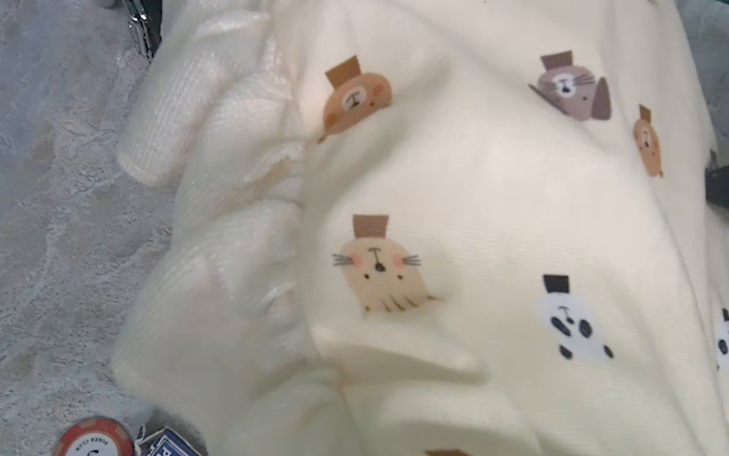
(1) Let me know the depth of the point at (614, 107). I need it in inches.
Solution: 7 in.
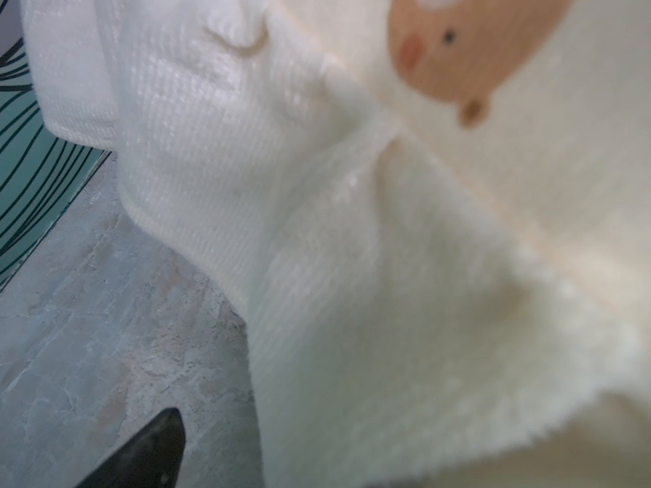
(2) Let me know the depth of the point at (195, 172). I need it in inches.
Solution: 4 in.
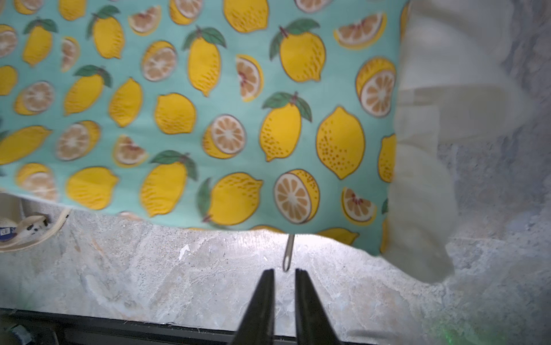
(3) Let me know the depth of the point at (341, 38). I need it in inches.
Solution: 5 in.
